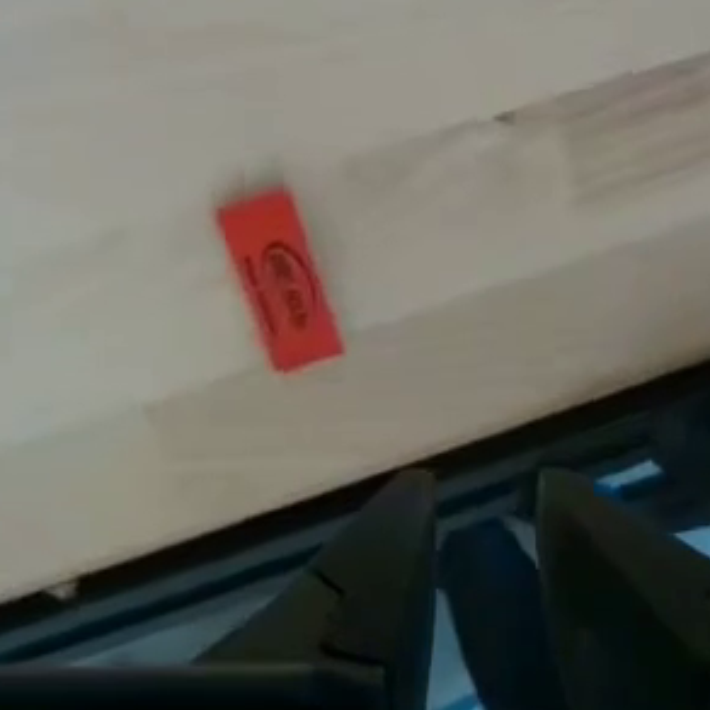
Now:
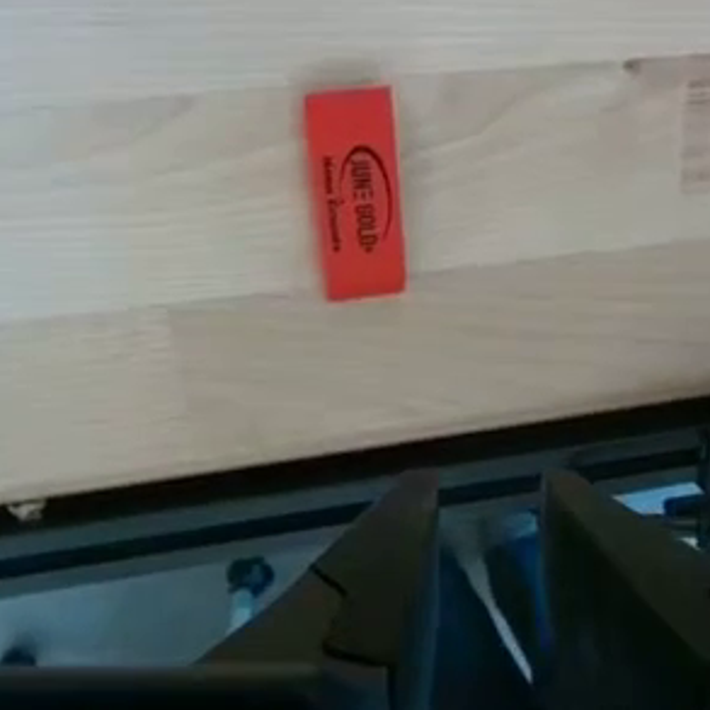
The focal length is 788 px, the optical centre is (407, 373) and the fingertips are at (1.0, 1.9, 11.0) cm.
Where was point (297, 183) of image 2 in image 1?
[228, 282]
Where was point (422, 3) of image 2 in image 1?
[304, 108]
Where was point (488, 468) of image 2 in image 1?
[461, 483]
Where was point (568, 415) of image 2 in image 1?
[521, 424]
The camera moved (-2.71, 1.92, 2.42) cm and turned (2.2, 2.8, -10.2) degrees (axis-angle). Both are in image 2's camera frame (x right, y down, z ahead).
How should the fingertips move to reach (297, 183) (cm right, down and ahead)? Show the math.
Same point in image 1: (228, 282)
Lens distortion: small
With the camera's turn undone = (228, 282) rotated by (-2.2, -2.8, 10.2) degrees = (205, 278)
Shift in y = 278 - 183 = 95 px
Pixels from centre = 278 - 373 = -95 px
Depth = (focal length * move down - pixels from centre * move ahead) / shift = (788 * 1.92 - (-95) * 2.42) / 95 = (1512.96 - (-229.9)) / 95 = 1742.86 / 95 = 18.3 cm
Right of the camera = (x - centre x) * depth / focal length = (297 - 407) * 18.3 / 788 = -2.6 cm
Down from the camera = (y - centre y) * depth / focal length = (183 - 373) * 18.3 / 788 = -4.4 cm
Offset = (right, down, depth) - fingertips = (-2.6, -4.4, 18.3) - (1.0, 1.9, 11.0) = (-3.6, -6.3, 7.3) cm
Between the fingers? no
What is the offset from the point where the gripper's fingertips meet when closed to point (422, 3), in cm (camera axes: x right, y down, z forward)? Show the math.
Same point in image 1: (304, 108)
Lens distortion: small
With the camera's turn undone = (304, 108) rotated by (-2.2, -2.8, 10.2) degrees = (312, 122)
Shift in y = 122 - 3 = 119 px
Pixels from centre = 122 - 373 = -251 px
Depth = (focal length * move down - pixels from centre * move ahead) / shift = (788 * 1.92 - (-251) * 2.42) / 119 = (1512.96 - (-607.42)) / 119 = 2120.38 / 119 = 17.8 cm
Right of the camera = (x - centre x) * depth / focal length = (422 - 407) * 17.8 / 788 = 0.3 cm
Down from the camera = (y - centre y) * depth / focal length = (3 - 373) * 17.8 / 788 = -8.4 cm
Offset = (right, down, depth) - fingertips = (0.3, -8.4, 17.8) - (1.0, 1.9, 11.0) = (-0.7, -10.3, 6.8) cm
Between the fingers? no
